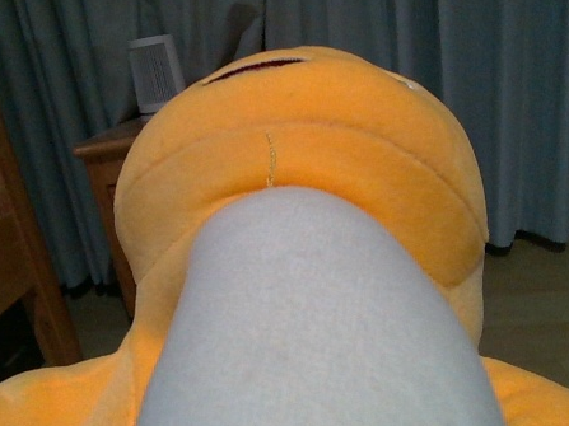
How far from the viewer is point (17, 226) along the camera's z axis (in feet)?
2.791

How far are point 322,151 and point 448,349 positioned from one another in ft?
0.141

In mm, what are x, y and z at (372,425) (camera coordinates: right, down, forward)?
(11, 28, 66)

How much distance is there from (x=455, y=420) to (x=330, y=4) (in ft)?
4.000

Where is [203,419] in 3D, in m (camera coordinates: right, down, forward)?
(-0.012, 0.029, 0.070)

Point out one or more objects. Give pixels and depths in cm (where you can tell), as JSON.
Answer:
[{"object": "plush toy", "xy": [299, 140]}, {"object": "pale grey-white panel", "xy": [326, 368], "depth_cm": 7.2}]

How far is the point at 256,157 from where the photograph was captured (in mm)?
100

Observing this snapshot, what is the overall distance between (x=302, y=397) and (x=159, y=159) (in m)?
0.061

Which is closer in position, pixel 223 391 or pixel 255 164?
pixel 223 391

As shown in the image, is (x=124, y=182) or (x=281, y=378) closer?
(x=281, y=378)

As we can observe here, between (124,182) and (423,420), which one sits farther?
(124,182)

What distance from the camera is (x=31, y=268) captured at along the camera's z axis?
0.874 meters

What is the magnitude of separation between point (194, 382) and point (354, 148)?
5.4cm

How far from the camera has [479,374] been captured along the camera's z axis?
0.275 ft

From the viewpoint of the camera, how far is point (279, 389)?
0.070 m

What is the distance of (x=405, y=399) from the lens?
71 millimetres

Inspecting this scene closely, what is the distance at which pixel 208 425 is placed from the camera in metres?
0.068

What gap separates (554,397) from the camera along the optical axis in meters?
0.107
